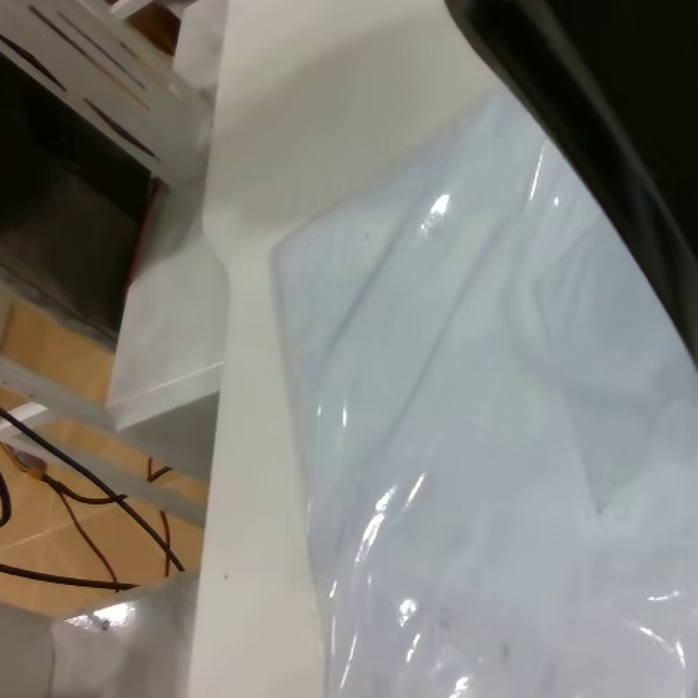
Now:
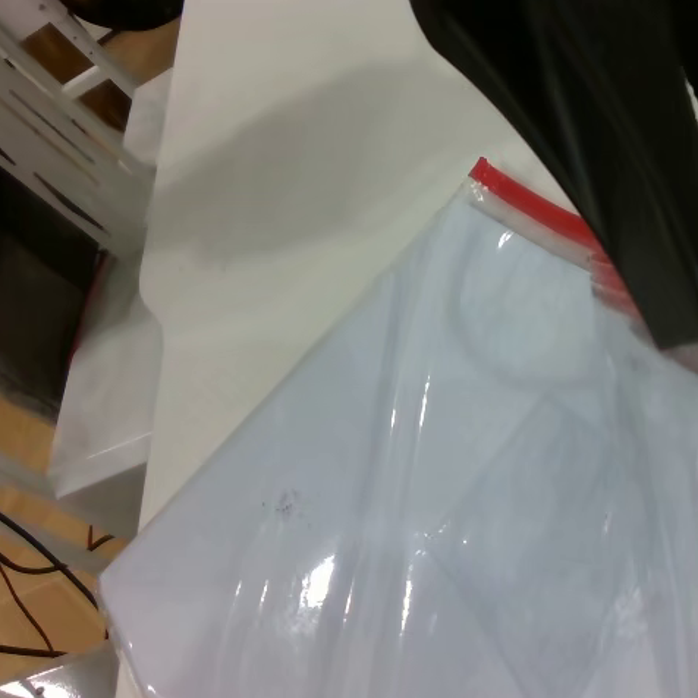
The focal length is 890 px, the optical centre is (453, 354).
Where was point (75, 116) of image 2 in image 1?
[124, 39]
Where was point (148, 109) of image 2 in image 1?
[199, 30]
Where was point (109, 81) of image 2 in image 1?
[157, 1]
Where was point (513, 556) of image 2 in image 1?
[626, 537]
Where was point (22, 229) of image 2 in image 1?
[74, 157]
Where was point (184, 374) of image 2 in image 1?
[252, 320]
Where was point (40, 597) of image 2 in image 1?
[100, 523]
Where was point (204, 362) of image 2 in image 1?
[273, 308]
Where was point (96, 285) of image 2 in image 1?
[149, 214]
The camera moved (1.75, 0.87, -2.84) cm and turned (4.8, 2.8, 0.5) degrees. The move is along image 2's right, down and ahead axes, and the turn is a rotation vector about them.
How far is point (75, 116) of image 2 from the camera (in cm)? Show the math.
In image 1: (124, 39)
Lens distortion: small
Without the rotation = (124, 39) rotated by (-4.8, -2.8, -0.5) degrees = (80, 119)
Disparity in x = 80 - 75 = 5 px, too small to triangulate
Estimated depth ≈ 104.6 cm
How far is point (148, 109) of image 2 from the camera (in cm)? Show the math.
In image 1: (199, 30)
Lens distortion: small
Without the rotation = (199, 30) rotated by (-4.8, -2.8, -0.5) degrees = (156, 110)
Disparity in x = 156 - 148 = 8 px, too small to triangulate
Estimated depth ≈ 123.2 cm
